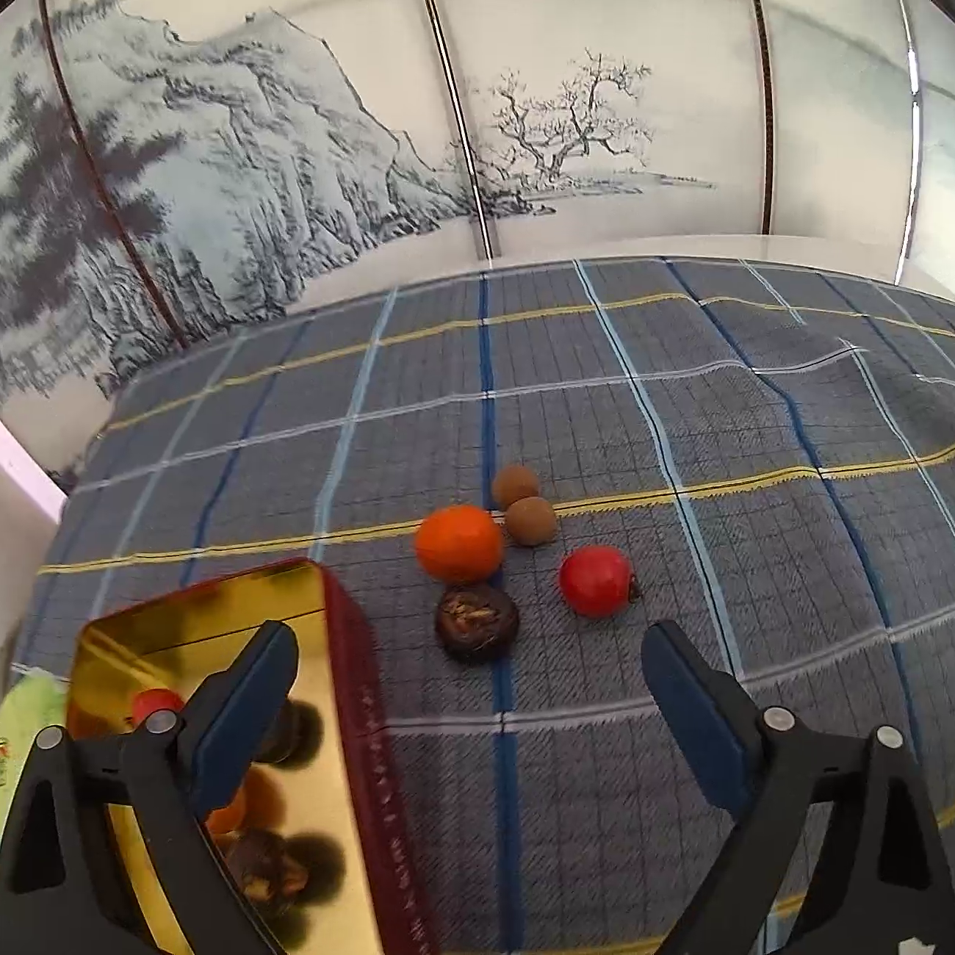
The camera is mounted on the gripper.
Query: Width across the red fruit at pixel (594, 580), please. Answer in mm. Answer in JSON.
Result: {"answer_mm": 34}
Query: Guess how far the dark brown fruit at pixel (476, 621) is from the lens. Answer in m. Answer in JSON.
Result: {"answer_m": 0.19}
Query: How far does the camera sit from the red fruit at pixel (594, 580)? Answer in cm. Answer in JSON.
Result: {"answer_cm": 18}
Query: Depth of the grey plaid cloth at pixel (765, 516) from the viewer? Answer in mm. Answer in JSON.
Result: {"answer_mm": 209}
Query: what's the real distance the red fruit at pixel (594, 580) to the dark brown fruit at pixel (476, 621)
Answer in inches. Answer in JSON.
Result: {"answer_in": 2}
